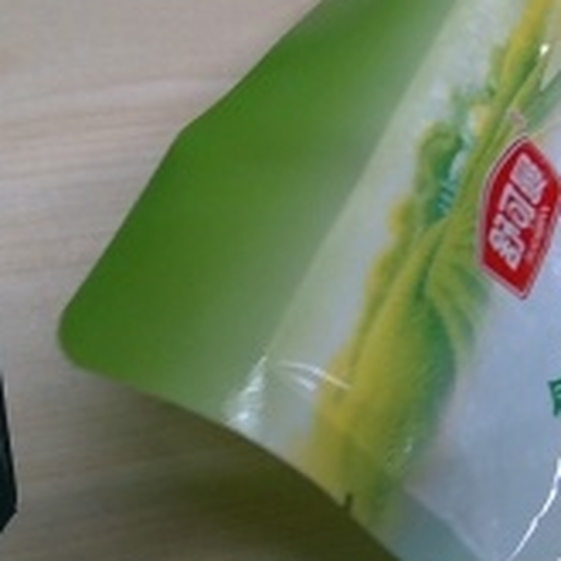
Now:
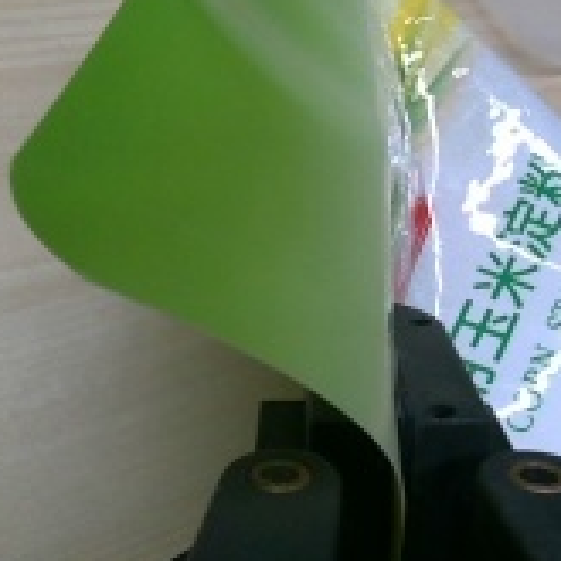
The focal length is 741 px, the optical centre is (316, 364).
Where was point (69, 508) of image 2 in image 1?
hidden
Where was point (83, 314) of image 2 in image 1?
hidden
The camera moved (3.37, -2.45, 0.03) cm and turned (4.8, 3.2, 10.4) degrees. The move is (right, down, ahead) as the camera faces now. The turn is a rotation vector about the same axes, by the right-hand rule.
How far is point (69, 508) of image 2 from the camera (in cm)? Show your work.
Same point in image 1: hidden, so can't triangulate
Depth by eye: about 15.9 cm
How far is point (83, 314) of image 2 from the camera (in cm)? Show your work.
Same point in image 1: hidden, so can't triangulate
Depth by eye: about 17.8 cm
